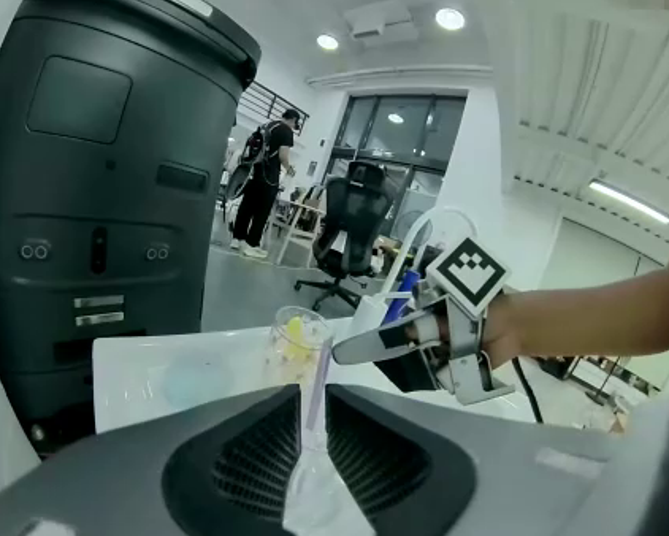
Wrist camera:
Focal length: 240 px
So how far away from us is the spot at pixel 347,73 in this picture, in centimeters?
516.3

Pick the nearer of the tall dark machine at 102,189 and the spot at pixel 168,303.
tall dark machine at 102,189

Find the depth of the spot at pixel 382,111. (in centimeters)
547.0

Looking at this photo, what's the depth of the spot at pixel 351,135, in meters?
6.025

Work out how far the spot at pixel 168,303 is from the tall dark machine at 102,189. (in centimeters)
29.2

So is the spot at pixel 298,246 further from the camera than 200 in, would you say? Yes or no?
No

